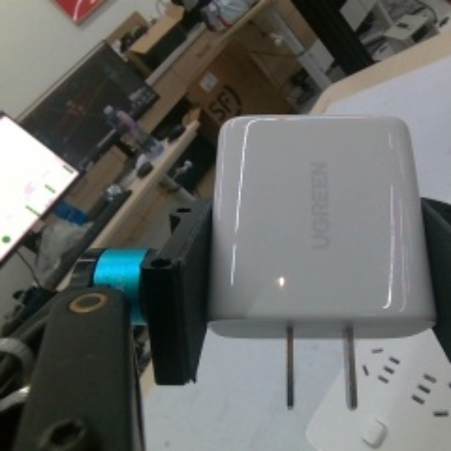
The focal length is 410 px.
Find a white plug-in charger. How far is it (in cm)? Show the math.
Location: (320, 273)
Edges: (213, 227), (421, 227)
Apparent size = 421 - 213 = 208 px
Physical size: about 5.1 cm
Distance from the camera = focal length * physical size / apparent size = 410 * 5.1 / 208 = 10.1 cm
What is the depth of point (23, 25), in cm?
298.9
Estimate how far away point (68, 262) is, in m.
1.43
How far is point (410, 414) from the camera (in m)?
0.21
